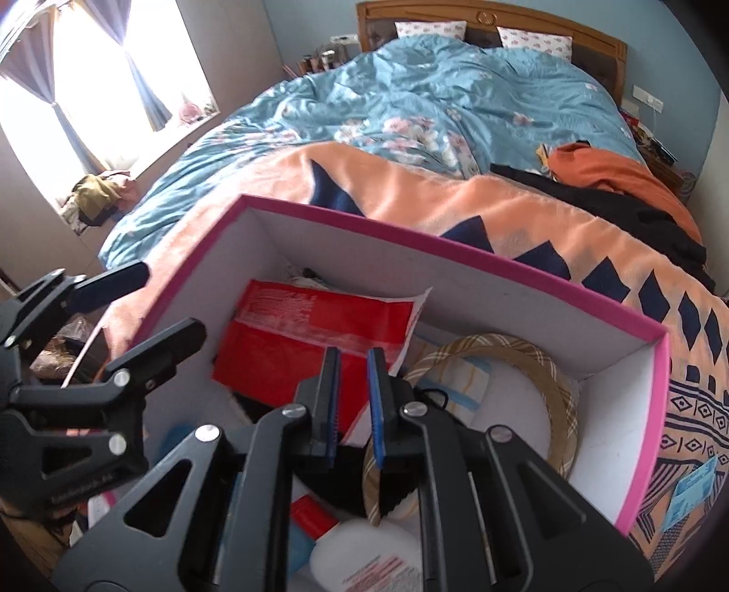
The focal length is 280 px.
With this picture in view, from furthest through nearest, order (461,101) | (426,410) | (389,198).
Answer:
(461,101), (389,198), (426,410)

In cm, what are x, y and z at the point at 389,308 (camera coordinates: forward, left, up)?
(19.6, -2.5, -1.6)

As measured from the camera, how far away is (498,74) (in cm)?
82.2

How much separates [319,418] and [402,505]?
127 mm

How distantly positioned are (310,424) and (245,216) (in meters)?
0.17

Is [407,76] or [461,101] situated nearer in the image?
[461,101]

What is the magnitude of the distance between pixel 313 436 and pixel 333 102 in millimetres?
954

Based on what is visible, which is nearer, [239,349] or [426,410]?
[426,410]

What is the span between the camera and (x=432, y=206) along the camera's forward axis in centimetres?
30.7

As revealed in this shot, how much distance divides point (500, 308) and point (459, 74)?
108.9 centimetres

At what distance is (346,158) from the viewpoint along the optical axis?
0.37 metres

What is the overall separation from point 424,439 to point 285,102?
1098 mm

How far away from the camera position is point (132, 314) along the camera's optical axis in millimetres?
302

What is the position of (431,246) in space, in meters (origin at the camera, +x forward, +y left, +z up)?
(0.136, -0.039, 0.020)

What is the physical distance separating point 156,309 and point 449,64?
133.7cm

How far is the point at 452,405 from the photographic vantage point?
0.529ft

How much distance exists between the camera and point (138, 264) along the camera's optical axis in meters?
0.13

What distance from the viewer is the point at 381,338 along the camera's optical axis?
189 millimetres

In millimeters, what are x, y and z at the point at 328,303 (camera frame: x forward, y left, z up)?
(205, 18, -13)

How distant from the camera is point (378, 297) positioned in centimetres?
20.8

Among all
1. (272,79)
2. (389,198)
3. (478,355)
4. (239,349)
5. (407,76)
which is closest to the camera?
(478,355)

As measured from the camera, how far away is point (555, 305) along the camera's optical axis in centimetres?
11.5

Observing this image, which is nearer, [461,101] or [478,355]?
[478,355]
